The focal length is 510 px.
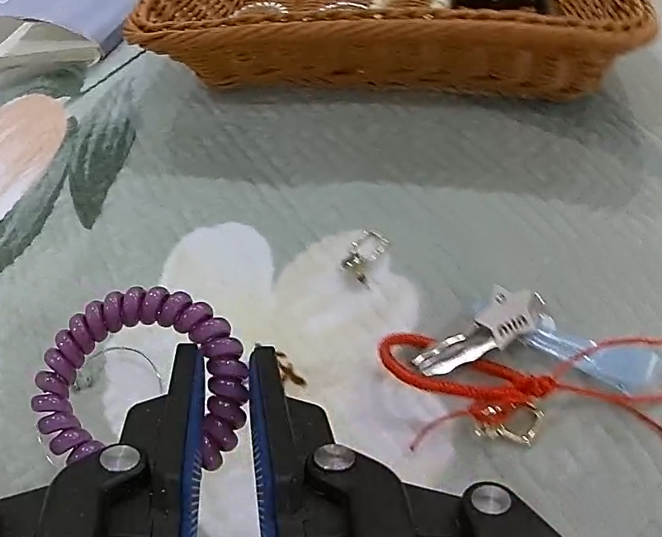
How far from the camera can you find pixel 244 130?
26.8cm

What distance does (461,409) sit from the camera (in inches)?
6.75

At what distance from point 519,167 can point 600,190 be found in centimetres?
4.2

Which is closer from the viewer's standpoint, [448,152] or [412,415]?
[412,415]

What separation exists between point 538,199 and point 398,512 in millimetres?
180

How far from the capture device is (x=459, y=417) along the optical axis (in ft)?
0.558

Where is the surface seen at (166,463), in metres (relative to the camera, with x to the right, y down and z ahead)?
(-0.027, 0.034, 0.080)

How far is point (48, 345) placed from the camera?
204mm

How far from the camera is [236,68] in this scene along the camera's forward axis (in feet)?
0.866

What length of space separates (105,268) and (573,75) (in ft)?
0.827

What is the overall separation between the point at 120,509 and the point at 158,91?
0.965 ft

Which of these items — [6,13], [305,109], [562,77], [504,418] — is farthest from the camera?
[6,13]

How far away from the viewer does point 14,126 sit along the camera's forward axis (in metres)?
0.320

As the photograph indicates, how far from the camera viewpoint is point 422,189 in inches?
8.97

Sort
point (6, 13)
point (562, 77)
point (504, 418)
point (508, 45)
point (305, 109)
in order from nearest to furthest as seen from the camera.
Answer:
1. point (504, 418)
2. point (508, 45)
3. point (562, 77)
4. point (305, 109)
5. point (6, 13)

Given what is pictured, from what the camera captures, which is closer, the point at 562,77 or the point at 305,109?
the point at 562,77

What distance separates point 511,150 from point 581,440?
138mm

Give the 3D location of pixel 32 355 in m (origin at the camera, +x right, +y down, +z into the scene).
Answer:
(-0.135, 0.043, 0.203)

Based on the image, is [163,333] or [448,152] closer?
[163,333]

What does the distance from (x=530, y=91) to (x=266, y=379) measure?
0.711 ft

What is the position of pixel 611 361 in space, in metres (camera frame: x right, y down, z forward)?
(0.107, 0.036, 0.169)

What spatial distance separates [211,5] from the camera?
30.7 centimetres

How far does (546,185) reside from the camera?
8.60 inches
